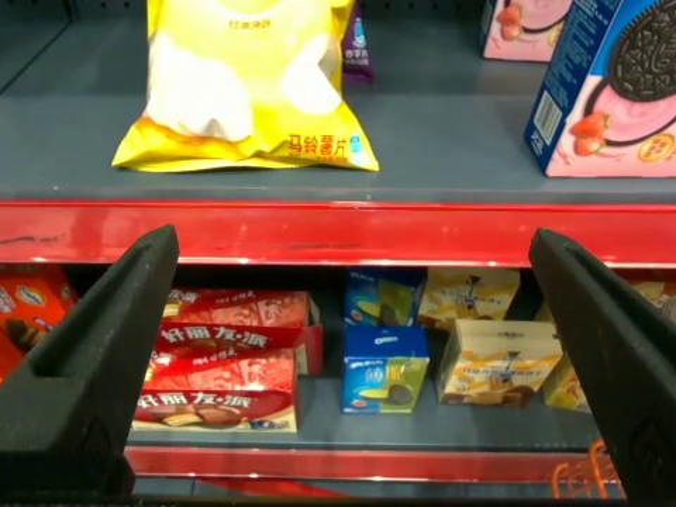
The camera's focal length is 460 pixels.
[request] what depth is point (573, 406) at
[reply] 58.0cm
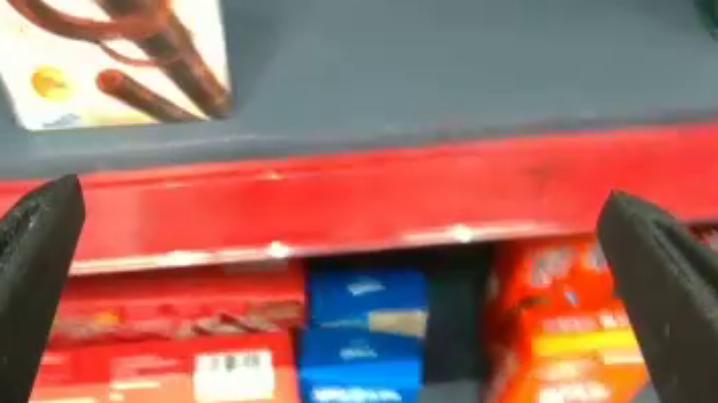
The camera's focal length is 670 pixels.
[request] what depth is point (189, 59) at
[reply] 25.3cm
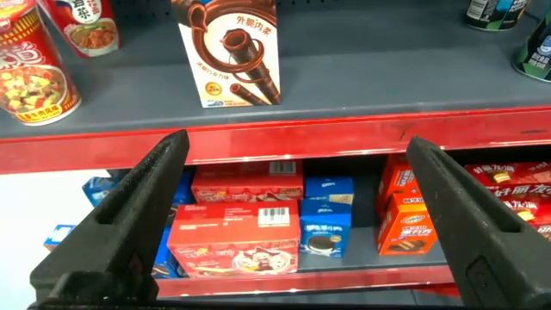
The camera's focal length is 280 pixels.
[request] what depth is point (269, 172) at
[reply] 58.4cm
